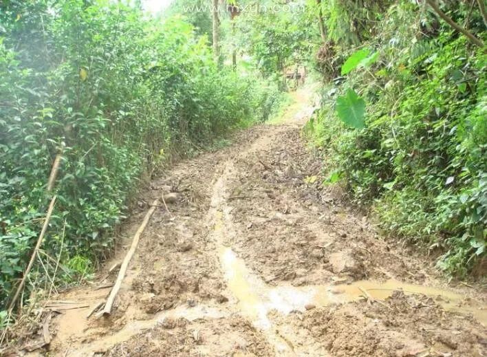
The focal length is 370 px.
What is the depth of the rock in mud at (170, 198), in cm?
662.9
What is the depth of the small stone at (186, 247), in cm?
503.1
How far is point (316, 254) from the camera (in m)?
4.533
